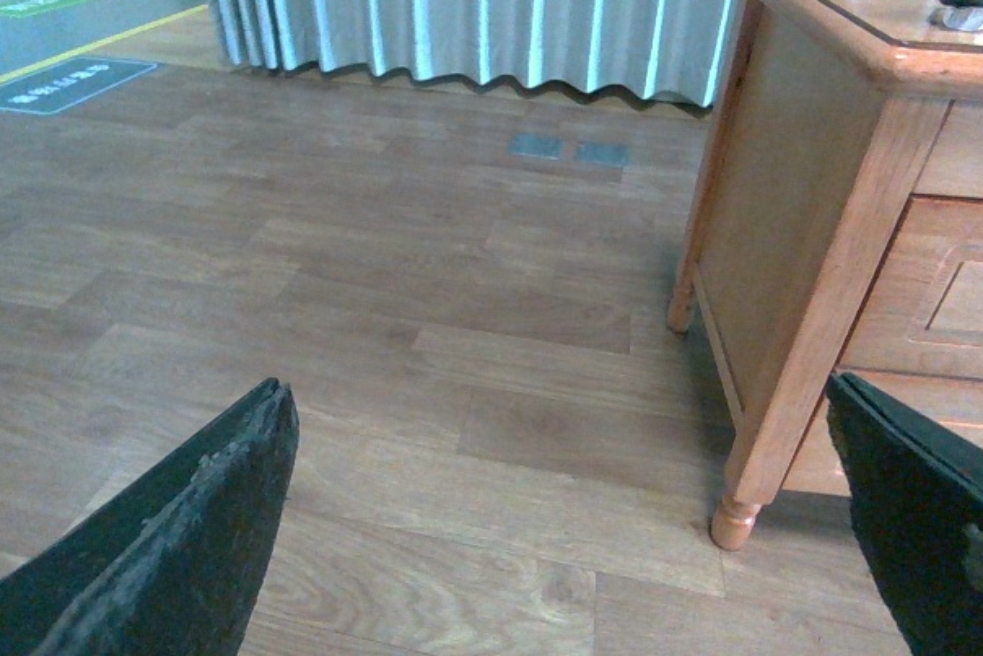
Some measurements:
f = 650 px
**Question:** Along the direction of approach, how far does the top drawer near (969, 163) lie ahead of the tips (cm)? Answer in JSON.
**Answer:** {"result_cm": 31.1}

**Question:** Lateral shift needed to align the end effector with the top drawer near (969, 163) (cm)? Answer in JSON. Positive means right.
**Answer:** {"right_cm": 29.6}

